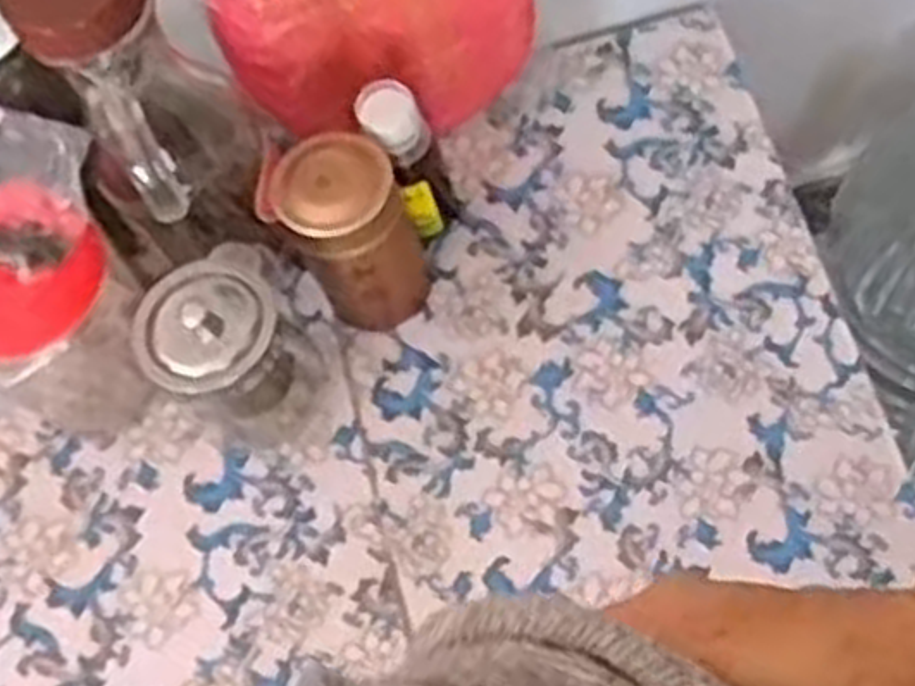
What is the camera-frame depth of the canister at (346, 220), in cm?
77.0
